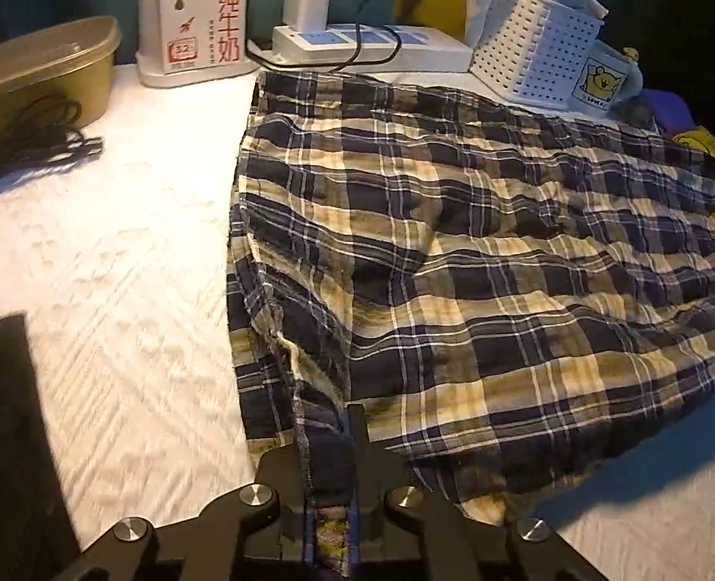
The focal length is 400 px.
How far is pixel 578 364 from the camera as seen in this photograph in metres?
0.15

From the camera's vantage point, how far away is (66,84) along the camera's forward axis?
179 millimetres

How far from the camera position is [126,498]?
10.3 centimetres

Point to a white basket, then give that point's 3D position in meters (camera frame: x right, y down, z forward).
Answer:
(538, 45), at (0.164, -0.220, 0.287)

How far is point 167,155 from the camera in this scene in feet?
0.66

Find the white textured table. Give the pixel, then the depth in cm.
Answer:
(124,301), 14.4 cm

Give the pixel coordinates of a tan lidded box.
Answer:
(20, 71)

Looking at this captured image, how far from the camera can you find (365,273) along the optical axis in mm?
163

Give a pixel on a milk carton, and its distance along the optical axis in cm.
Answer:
(203,6), 22.0 cm

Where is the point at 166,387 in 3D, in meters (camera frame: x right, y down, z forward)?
(-0.067, 0.034, 0.128)

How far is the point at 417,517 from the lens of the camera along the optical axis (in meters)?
0.07

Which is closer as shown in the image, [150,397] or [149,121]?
[150,397]

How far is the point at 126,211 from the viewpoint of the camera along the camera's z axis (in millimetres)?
172

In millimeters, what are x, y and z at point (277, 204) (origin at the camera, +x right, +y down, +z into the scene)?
(-34, -37, 171)

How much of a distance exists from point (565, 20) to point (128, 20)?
37.7 centimetres

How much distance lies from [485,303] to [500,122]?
15.6 cm

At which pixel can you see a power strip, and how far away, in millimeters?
(367, 45), 298 millimeters

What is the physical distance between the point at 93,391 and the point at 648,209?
1.110 ft

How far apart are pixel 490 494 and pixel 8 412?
0.572 feet

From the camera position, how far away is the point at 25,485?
0.273 feet

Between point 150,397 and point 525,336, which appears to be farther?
point 525,336

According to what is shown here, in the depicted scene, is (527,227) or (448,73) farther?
(448,73)
